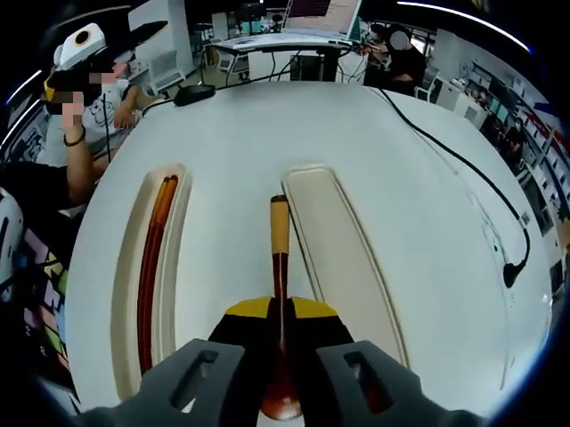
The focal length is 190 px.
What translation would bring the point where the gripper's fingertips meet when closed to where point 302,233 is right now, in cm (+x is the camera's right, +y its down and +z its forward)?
(0.5, -3.9, 2.3)

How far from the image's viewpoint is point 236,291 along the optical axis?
125 mm

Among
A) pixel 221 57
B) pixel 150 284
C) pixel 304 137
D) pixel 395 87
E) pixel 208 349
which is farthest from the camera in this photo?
pixel 221 57

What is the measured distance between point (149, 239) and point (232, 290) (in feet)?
0.301

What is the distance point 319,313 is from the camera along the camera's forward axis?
0.083m

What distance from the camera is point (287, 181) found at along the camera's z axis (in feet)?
0.595

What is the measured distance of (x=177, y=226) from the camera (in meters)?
0.153

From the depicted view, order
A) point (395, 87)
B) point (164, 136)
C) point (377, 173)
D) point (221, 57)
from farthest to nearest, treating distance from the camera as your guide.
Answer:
point (221, 57)
point (395, 87)
point (164, 136)
point (377, 173)

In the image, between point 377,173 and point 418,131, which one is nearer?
point 377,173

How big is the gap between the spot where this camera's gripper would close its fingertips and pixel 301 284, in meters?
0.005

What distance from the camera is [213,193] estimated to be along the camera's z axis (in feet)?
0.574

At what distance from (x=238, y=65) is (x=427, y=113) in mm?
2243

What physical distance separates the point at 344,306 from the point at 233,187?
144 mm

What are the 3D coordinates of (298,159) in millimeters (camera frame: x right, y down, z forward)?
(18, -59, 201)

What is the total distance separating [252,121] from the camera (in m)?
0.253

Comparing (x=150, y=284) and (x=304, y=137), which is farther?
(x=304, y=137)

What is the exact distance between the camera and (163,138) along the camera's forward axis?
24.5 cm

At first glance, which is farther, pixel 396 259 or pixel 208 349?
pixel 396 259

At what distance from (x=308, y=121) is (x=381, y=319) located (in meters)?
0.260

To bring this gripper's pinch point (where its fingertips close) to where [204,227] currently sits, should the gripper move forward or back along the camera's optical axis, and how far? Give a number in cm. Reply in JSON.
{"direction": "forward", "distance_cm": 2.7}

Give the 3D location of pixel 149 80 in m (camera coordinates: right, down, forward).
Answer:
(-1.732, -1.730, 1.510)

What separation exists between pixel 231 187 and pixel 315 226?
90 millimetres

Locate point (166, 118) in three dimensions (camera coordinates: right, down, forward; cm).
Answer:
(-23.0, -18.9, 29.0)

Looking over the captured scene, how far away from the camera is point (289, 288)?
0.415 feet

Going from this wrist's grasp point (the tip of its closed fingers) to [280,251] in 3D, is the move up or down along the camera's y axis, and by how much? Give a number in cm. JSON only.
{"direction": "up", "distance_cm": 2.7}

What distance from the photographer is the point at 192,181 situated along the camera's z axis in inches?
7.36

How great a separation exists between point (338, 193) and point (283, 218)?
6.2 cm
